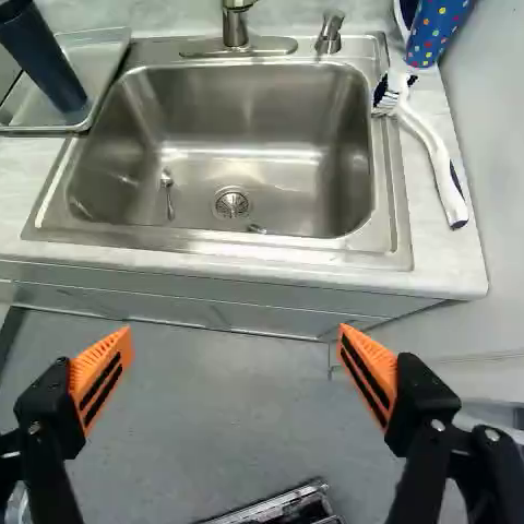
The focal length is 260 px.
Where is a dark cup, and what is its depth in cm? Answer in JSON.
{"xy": [18, 24], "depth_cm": 39.9}
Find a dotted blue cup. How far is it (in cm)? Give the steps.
Position in the image: (439, 19)
Edges: (413, 23), (451, 36)
Size in the image = √((451 - 413)² + (36 - 23)²) = 40 px
True size ≈ 6.9 cm
Distance from the camera = focal length · true size / size in the image = 260 · 6.9 / 40 = 44.9 cm
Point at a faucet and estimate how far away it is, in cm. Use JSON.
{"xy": [328, 44], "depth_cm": 52.6}
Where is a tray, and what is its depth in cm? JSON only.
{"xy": [95, 51], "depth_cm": 62.4}
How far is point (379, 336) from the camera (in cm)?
63.8
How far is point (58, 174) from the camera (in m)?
0.492
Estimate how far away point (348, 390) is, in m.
1.086
